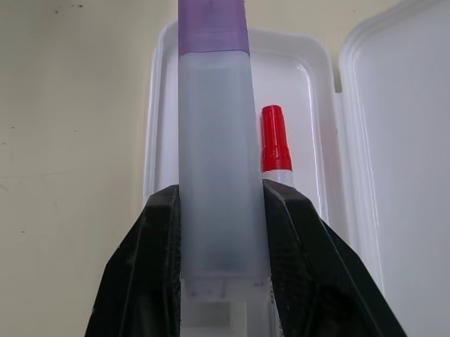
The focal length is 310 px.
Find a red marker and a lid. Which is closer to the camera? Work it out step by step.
Red marker: pixel (276, 161), depth ~ 14.2 cm
Lid: pixel (211, 6), depth ~ 10.7 cm
Depths: 10.7 < 14.2
Closer: lid
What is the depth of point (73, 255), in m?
0.13
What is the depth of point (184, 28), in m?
0.11
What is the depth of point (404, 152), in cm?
13.2
